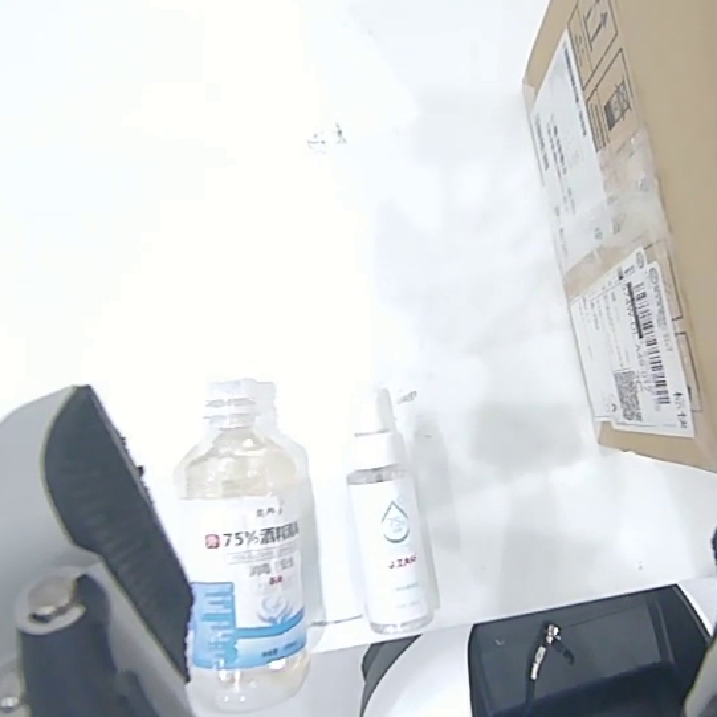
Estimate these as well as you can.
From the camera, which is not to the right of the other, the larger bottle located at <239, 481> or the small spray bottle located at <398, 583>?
The larger bottle.
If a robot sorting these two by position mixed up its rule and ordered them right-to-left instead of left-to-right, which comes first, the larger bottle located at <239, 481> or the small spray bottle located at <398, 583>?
The small spray bottle.
